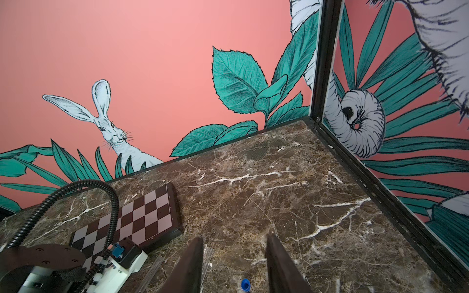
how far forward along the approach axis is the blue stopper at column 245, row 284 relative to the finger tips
Estimated 4.1 in.
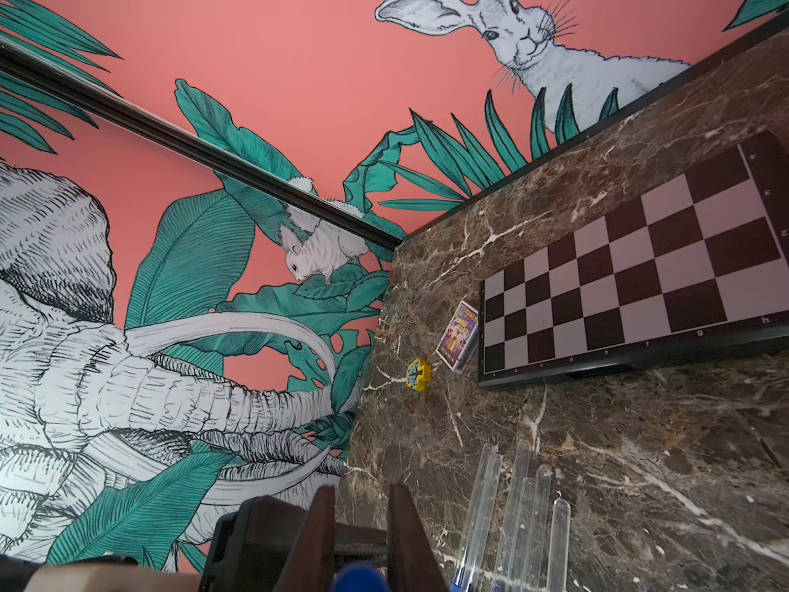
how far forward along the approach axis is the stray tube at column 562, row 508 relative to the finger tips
Estimated 5.4 in.
